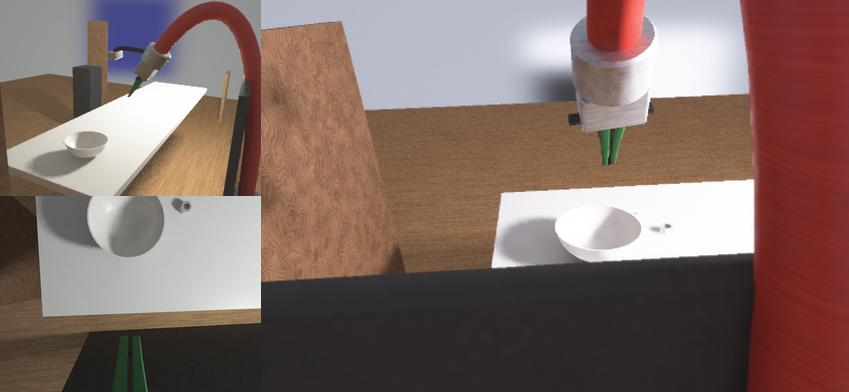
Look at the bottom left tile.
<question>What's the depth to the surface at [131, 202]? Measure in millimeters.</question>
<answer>352</answer>
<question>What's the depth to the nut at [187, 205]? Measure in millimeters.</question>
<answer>380</answer>
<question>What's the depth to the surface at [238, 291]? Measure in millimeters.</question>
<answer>422</answer>
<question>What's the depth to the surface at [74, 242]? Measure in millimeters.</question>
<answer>359</answer>
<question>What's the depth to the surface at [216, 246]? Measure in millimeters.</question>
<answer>404</answer>
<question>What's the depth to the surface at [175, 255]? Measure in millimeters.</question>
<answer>392</answer>
